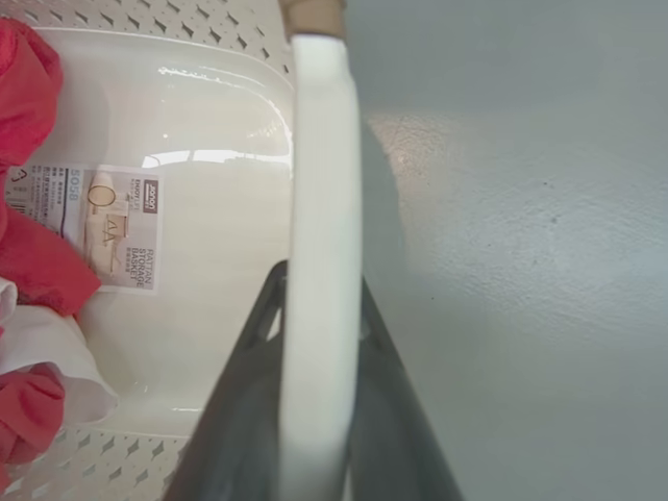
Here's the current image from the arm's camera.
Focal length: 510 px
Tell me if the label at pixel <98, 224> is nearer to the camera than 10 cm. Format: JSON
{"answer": false}

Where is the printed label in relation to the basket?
The label is on the inside bottom of the white basket.

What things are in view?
White basket, red cloth, white cloth, label, grey surface, dark gripper

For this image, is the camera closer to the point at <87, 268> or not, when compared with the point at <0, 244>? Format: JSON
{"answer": false}

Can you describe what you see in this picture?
Your wrist camera looks down on a white storage basket holding red and white cloth on a grey surface, with the basket's rim passing close in front of your dark gripper.

